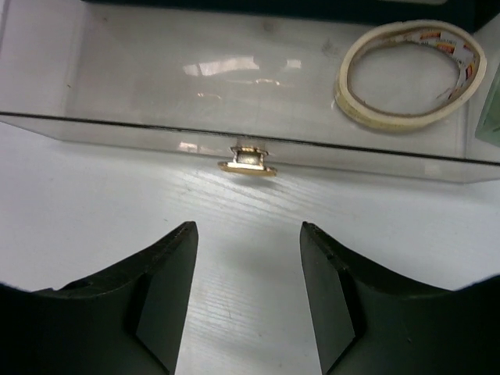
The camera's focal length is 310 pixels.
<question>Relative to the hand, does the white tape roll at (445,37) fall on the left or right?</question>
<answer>From the hand's current position, the white tape roll at (445,37) is to the right.</answer>
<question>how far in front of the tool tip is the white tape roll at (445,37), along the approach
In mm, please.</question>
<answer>The along-axis distance from the fingertips to the white tape roll at (445,37) works out to 151 mm.</answer>
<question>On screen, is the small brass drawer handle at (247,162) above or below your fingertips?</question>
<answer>The small brass drawer handle at (247,162) appears above the fingertips in the picture.</answer>
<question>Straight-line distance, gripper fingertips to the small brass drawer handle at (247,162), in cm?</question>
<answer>The small brass drawer handle at (247,162) lies roughly 6.5 cm from the fingertips.</answer>
